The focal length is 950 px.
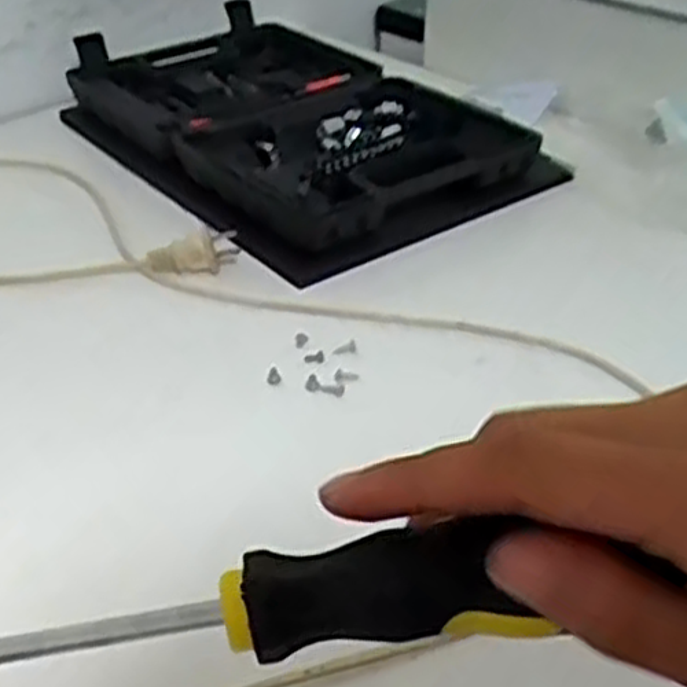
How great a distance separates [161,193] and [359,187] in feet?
0.519

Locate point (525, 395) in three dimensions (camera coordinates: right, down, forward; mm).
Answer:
(94, 27, 496)

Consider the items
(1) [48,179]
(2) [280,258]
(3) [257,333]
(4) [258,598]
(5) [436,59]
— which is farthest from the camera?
(5) [436,59]

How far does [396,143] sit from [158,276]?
0.624ft

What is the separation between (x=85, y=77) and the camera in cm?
78.0

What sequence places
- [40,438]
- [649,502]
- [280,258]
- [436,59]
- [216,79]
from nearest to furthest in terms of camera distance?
[649,502]
[40,438]
[280,258]
[216,79]
[436,59]

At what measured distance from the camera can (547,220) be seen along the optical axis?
2.500 feet

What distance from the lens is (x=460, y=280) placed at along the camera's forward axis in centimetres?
91.5

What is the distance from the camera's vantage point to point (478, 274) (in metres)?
0.893

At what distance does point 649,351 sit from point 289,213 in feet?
1.400

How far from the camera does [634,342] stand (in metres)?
0.882

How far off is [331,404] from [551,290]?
0.421 m

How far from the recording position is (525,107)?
2.756 feet

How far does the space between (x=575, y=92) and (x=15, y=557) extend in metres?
0.577

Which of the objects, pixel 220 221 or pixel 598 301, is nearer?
pixel 220 221

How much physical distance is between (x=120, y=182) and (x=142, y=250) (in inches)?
4.97

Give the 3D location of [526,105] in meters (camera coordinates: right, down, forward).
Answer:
(0.158, -0.205, 0.834)

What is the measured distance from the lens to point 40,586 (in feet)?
1.318

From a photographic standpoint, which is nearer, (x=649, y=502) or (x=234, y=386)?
(x=649, y=502)

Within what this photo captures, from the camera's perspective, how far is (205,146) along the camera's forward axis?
0.681m

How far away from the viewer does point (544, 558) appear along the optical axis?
177 millimetres

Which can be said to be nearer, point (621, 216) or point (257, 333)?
point (257, 333)

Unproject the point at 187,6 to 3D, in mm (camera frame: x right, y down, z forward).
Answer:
(-139, -300, 860)
